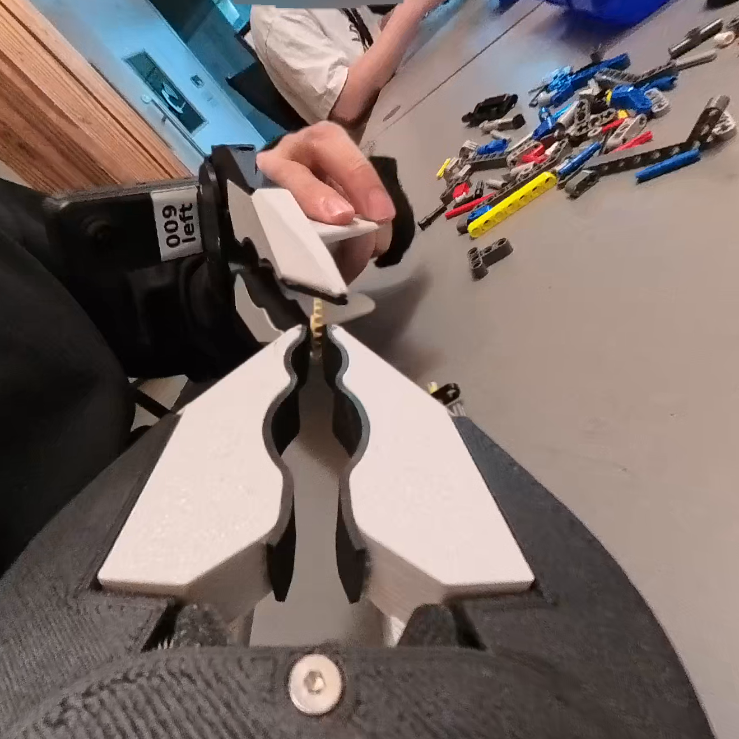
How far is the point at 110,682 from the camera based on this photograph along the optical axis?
4.6cm

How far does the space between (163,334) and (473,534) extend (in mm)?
417

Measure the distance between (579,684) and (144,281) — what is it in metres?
0.433

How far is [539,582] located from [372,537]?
2.4 cm

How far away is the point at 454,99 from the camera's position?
1.833 ft

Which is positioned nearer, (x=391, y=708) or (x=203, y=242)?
(x=391, y=708)

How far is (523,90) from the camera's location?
42.7 cm

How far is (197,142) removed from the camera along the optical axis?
4.256m

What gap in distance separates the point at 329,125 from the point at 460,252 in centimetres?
12.0

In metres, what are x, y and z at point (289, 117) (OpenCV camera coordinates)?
(-0.232, -0.705, 1.238)

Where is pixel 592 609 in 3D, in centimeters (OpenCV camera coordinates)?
(2.9, 3.2, 6.5)

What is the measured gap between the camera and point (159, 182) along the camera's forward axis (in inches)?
10.03

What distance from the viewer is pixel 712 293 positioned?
174 millimetres

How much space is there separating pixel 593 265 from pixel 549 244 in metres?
0.036

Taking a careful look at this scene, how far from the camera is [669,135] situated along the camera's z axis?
250 mm

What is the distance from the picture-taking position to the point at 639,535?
136 mm

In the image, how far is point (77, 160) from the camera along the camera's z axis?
0.706m

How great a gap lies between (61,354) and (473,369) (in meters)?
0.290

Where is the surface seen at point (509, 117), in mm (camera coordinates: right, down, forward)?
(115, -217, 405)
